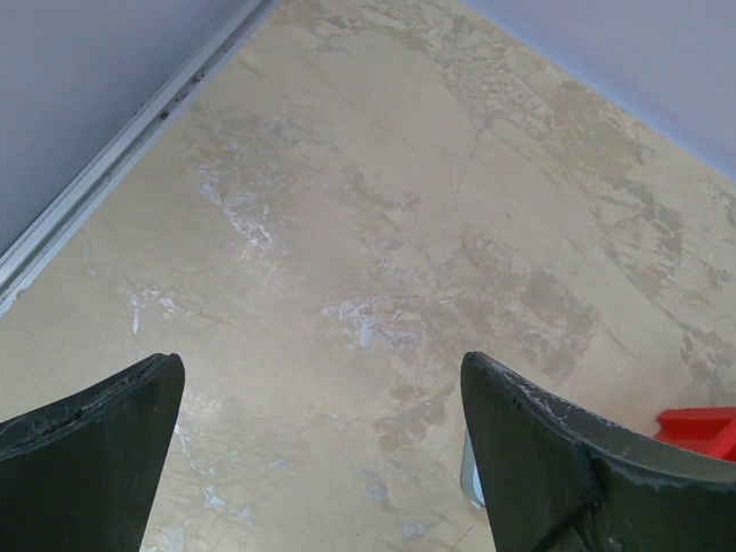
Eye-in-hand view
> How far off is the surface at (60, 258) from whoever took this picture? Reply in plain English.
Looking through the camera, the surface at (60, 258) is about 0.346 m away.
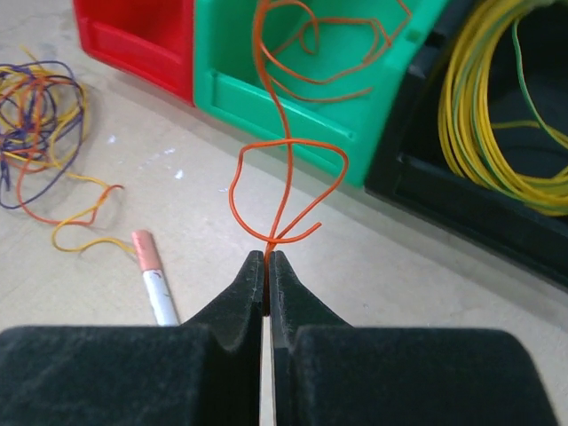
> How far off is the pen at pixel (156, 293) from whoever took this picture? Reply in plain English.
Looking through the camera, the pen at pixel (156, 293) is about 0.238 m away.
